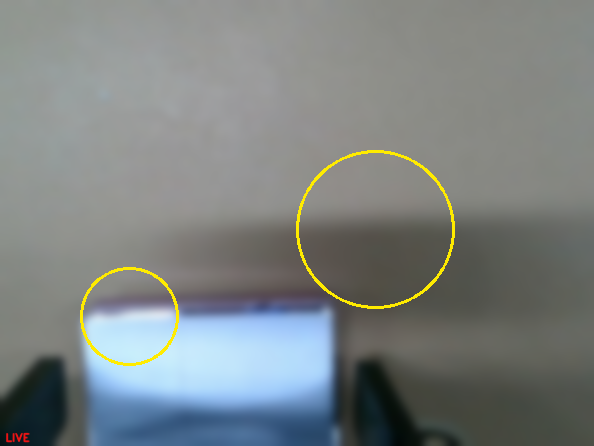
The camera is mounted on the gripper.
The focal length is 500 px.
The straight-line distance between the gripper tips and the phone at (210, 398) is 20 mm.
